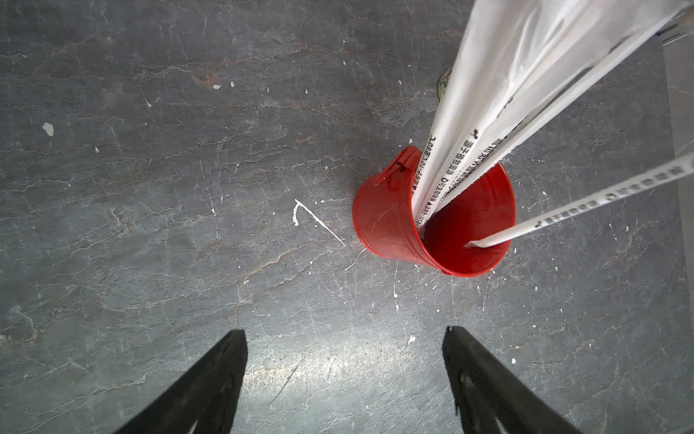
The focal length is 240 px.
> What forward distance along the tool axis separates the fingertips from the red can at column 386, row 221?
Around 10.8 cm
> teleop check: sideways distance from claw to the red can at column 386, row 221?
3.2 cm to the right
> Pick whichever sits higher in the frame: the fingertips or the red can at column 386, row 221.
The red can at column 386, row 221
